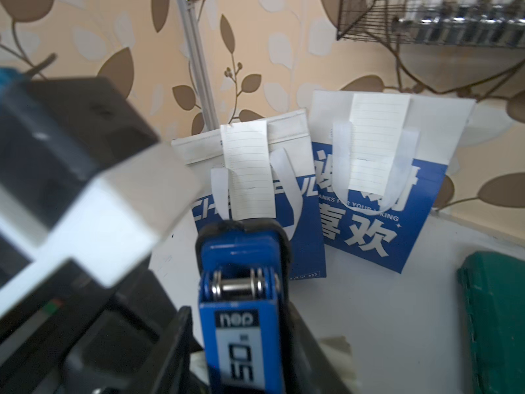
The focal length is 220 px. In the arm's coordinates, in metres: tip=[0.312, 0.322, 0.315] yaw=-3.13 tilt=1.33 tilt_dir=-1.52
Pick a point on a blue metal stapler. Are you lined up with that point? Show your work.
Blue metal stapler: pixel (240, 324)
Spot straight below the gripper: (232, 318)
Offset right in the image ≈ 0.006 m
Offset up in the image ≈ -0.011 m
Image right, in the arm's axes = (cos(yaw), sin(yaw)) = (cos(-3.13), sin(-3.13)) = (-1.000, -0.012)
Image up, in the arm's axes = (-sin(yaw), cos(yaw)) = (0.012, -1.000)
Move = offset right * image right + offset up * image up = 0.006 * (-1.000, -0.012) + (-0.011) * (0.012, -1.000) = (-0.006, 0.011) m
New position = tip + move = (0.312, 0.322) + (-0.006, 0.011) = (0.306, 0.333) m
Length of the move = sqrt((-0.006)^2 + 0.011^2) = 0.013 m
Lined up (within 0.02 m)? 0.013 < 0.02, so yes
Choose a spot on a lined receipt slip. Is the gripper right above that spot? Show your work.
Lined receipt slip: pixel (376, 143)
Spot straight below the gripper: (232, 318)
Offset right in the image ≈ 0.205 m
Offset up in the image ≈ 0.264 m
Image right, in the arm's axes = (cos(yaw), sin(yaw)) = (cos(-3.13), sin(-3.13)) = (-1.000, -0.012)
Image up, in the arm's axes = (-sin(yaw), cos(yaw)) = (0.012, -1.000)
Move = offset right * image right + offset up * image up = 0.205 * (-1.000, -0.012) + 0.264 * (0.012, -1.000) = (-0.202, -0.266) m
New position = tip + move = (0.312, 0.322) + (-0.202, -0.266) = (0.110, 0.056) m
Length of the move = sqrt((-0.202)^2 + (-0.266)^2) = 0.334 m
Lined up (within 0.02 m)? 0.334 >= 0.02, so no
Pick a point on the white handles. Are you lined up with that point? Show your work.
White handles: pixel (341, 153)
Spot straight below the gripper: (232, 318)
Offset right in the image ≈ 0.157 m
Offset up in the image ≈ 0.270 m
Image right, in the arm's axes = (cos(yaw), sin(yaw)) = (cos(-3.13), sin(-3.13)) = (-1.000, -0.012)
Image up, in the arm's axes = (-sin(yaw), cos(yaw)) = (0.012, -1.000)
Move = offset right * image right + offset up * image up = 0.157 * (-1.000, -0.012) + 0.270 * (0.012, -1.000) = (-0.154, -0.272) m
New position = tip + move = (0.312, 0.322) + (-0.154, -0.272) = (0.158, 0.050) m
Length of the move = sqrt((-0.154)^2 + (-0.272)^2) = 0.313 m
Lined up (within 0.02 m)? 0.313 >= 0.02, so no
